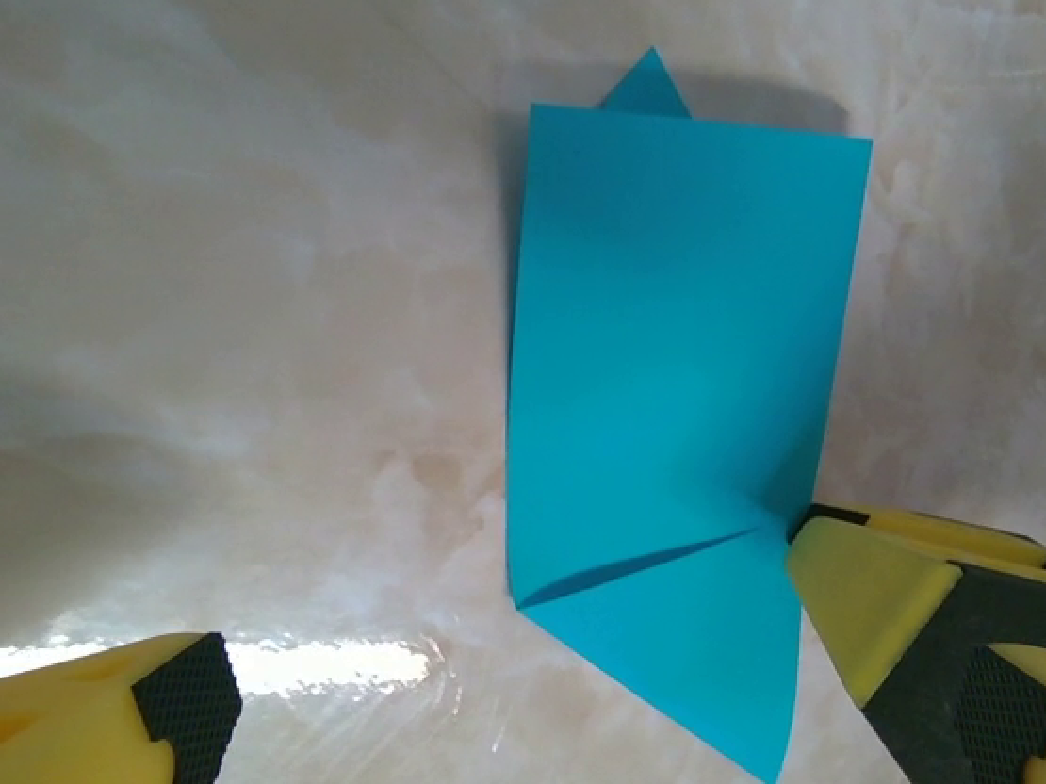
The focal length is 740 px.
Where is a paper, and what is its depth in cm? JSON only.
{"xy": [688, 244], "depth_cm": 15.7}
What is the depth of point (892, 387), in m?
0.227
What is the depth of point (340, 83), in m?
0.109
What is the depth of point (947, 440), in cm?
25.9
